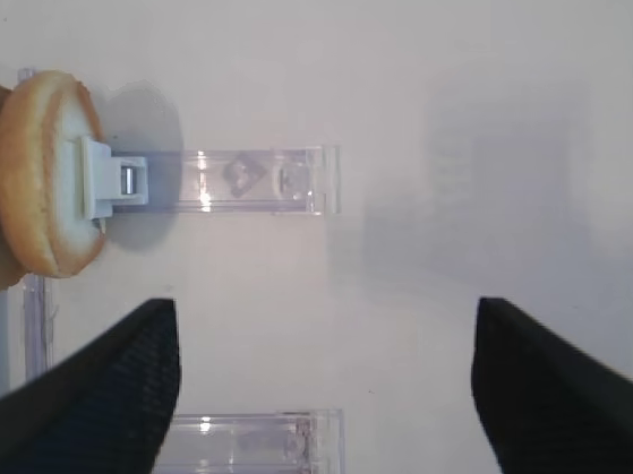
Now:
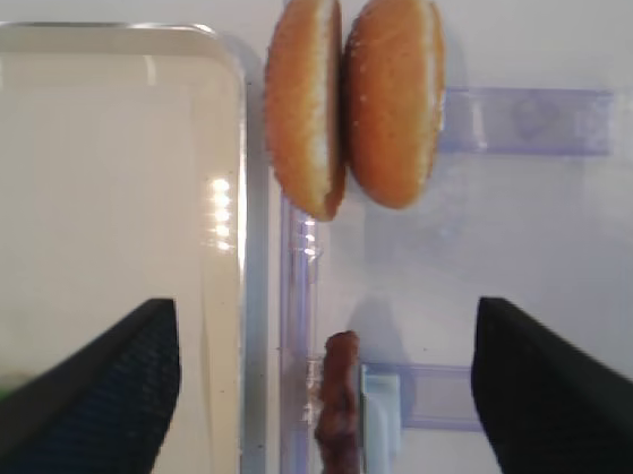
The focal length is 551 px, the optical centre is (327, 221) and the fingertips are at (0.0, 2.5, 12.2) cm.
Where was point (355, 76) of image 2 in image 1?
out of view
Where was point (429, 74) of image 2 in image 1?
[34, 160]
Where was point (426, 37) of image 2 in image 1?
[32, 127]
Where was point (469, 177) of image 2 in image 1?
[189, 234]
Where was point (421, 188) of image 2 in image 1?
[51, 261]
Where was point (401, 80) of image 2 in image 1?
[6, 167]
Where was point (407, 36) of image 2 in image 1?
[12, 126]
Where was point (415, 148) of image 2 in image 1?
[29, 227]
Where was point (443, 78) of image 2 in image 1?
[47, 164]
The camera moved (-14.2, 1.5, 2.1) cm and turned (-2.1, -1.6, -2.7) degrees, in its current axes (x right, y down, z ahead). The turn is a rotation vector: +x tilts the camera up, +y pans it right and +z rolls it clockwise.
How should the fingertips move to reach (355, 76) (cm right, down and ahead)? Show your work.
Same point in image 1: out of view, so can't triangulate
Depth by eye ~ 21.0 cm
Right of the camera = (x - centre x) * depth / focal length = (355 - 327) * 21.0 / 551 = 1.1 cm
Down from the camera = (y - centre y) * depth / focal length = (76 - 221) * 21.0 / 551 = -5.5 cm
Offset = (right, down, depth) - fingertips = (1.1, -5.5, 21.0) - (0.0, 2.5, 12.2) = (1.1, -8.0, 8.8) cm
Would closing now pinch that exact spot? no
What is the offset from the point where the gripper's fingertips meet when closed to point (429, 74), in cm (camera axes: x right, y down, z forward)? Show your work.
Same point in image 1: (34, 160)
Lens distortion: small
With the camera's turn undone = (34, 160) rotated by (2.1, 1.6, 2.7) degrees = (56, 127)
Disparity in x = 56 - 429 = -373 px
Pixels from centre = 56 - 327 = -271 px
Depth = (focal length * move right - pixels from centre * move ahead) / disparity = (551 * (-14.2) - (-271) * 2.1) / (-373) = (-7824.2 - (-569.1)) / (-373) = -7255.1 / (-373) = 19.5 cm
Right of the camera = (x - centre x) * depth / focal length = (429 - 327) * 19.5 / 551 = 3.6 cm
Down from the camera = (y - centre y) * depth / focal length = (74 - 221) * 19.5 / 551 = -5.2 cm
Offset = (right, down, depth) - fingertips = (3.6, -5.2, 19.5) - (0.0, 2.5, 12.2) = (3.6, -7.7, 7.3) cm
Would closing now pinch that exact spot? no
